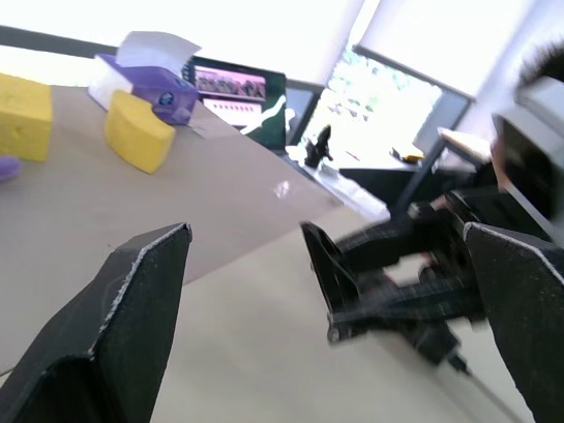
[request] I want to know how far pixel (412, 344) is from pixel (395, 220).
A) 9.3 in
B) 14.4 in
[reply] A) 9.3 in
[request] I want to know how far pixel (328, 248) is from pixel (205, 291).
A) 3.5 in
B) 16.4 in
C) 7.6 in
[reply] C) 7.6 in
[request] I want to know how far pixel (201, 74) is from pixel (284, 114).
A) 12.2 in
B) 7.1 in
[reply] A) 12.2 in
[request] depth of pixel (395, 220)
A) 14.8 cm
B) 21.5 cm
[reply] B) 21.5 cm
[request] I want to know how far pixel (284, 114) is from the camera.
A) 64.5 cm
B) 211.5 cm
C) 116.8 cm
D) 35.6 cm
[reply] C) 116.8 cm
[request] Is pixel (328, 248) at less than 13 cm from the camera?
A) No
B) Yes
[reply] A) No
